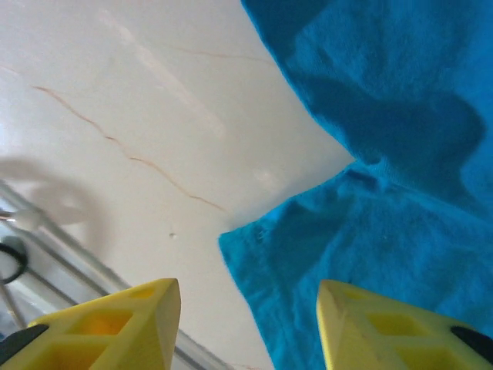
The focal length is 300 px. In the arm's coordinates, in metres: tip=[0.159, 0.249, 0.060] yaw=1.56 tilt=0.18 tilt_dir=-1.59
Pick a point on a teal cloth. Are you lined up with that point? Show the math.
Teal cloth: at (393, 76)
Spot straight below the gripper: (266, 219)
Gap right in the image ≈ 0.038 m
Gap up in the image ≈ 0.060 m
Image right, in the arm's axes = (cos(yaw), sin(yaw)) = (cos(1.56), sin(1.56)) = (0.011, 1.000)
Image up, in the arm's axes = (-sin(yaw), cos(yaw)) = (-1.000, 0.011)
Move = gap right × image right + gap up × image up = 0.038 × (0.011, 1.000) + 0.060 × (-1.000, 0.011) = (-0.060, 0.039) m
New position = tip + move = (0.159, 0.249) + (-0.060, 0.039) = (0.099, 0.288) m
Distance to move = √((-0.060)² + 0.039²) = 0.072 m
Lined up (within 0.02 m)? 0.072 ≥ 0.02, so no
